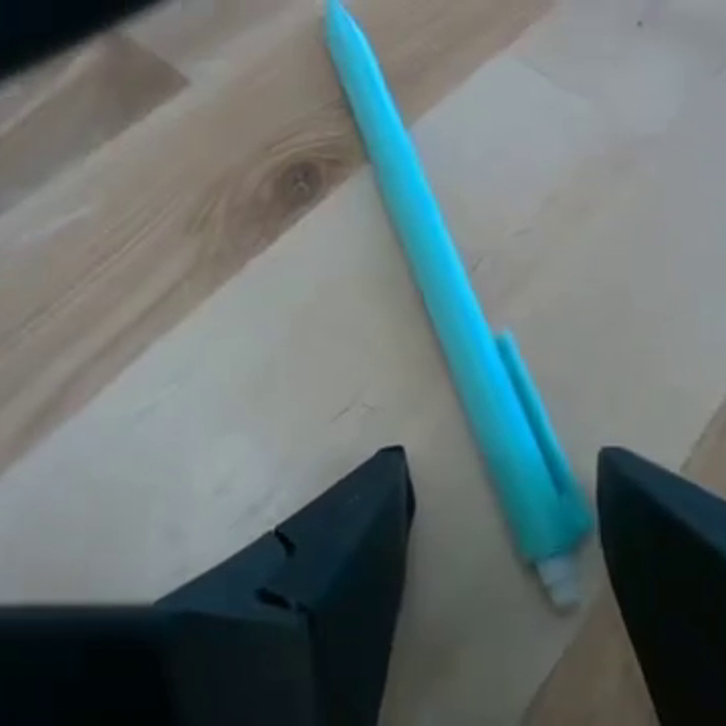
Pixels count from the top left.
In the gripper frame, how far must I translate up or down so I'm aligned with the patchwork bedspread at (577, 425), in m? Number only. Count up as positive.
not in view

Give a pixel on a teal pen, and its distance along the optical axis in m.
(436, 285), 0.100 meters

